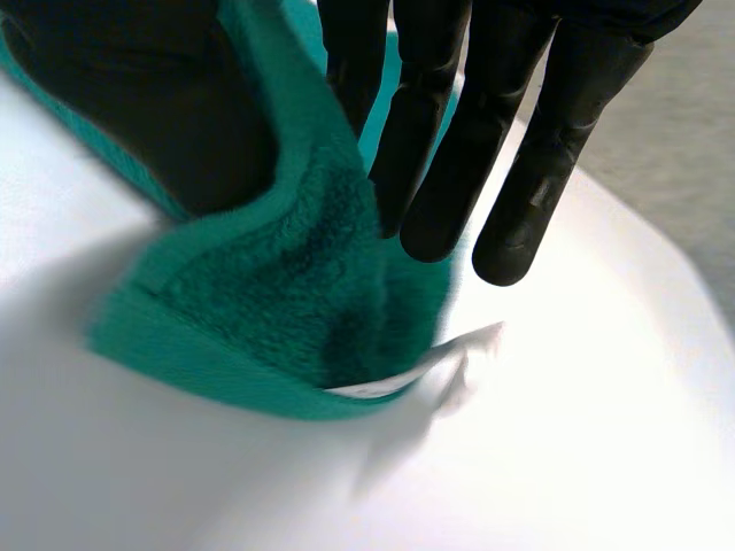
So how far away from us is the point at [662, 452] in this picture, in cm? Its depth is about 21.5 centimetres.
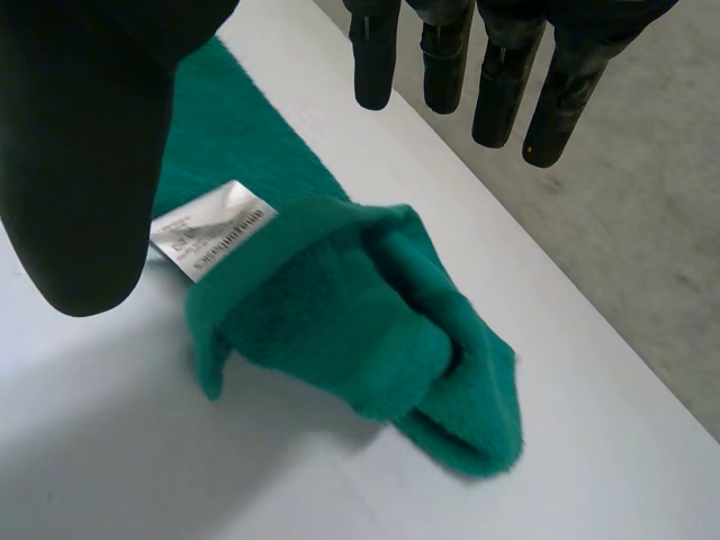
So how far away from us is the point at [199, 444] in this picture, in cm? Its depth is about 22.9 centimetres.
